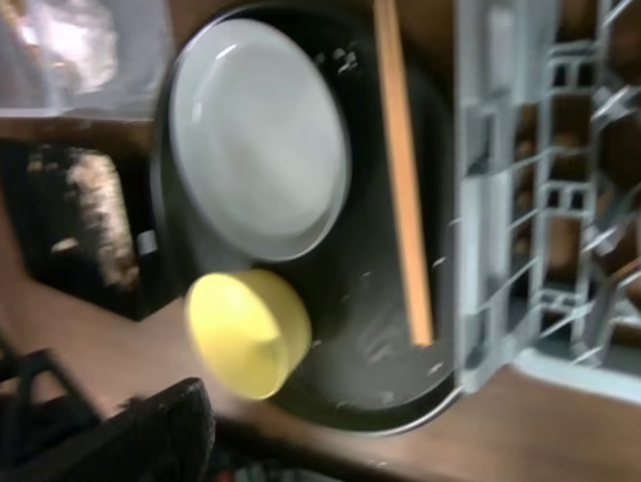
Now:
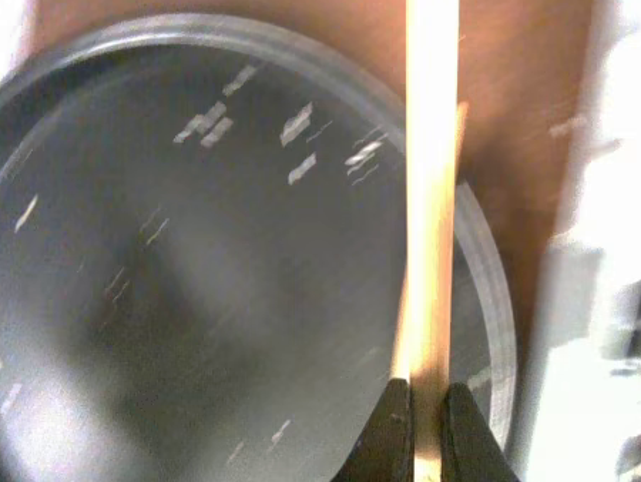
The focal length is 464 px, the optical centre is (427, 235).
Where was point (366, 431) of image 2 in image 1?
on the gripper
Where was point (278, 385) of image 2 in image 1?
[350, 242]
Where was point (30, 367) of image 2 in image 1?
[218, 247]
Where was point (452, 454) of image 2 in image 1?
on the gripper
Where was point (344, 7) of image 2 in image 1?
out of view
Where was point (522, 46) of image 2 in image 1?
out of view
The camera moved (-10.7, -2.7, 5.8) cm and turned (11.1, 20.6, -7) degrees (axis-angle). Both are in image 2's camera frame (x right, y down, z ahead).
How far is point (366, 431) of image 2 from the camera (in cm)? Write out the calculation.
In image 1: it moves with the camera, so can't triangulate
Depth ≈ 7.1 cm
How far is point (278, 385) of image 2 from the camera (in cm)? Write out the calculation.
In image 1: (350, 242)
Lens distortion: small
Corrected for the turn = (350, 242) rotated by (-11.1, -20.6, 7) degrees = (148, 319)
Disparity in x = 148 - 278 = -130 px
Pixels from centre = 148 - 427 = -279 px
Depth = (focal length * move right - pixels from centre * move ahead) / disparity = (464 * (-10.7) - (-279) * 5.8) / (-130) = (-4964.8 - (-1618.2)) / (-130) = -3346.6 / (-130) = 25.7 cm
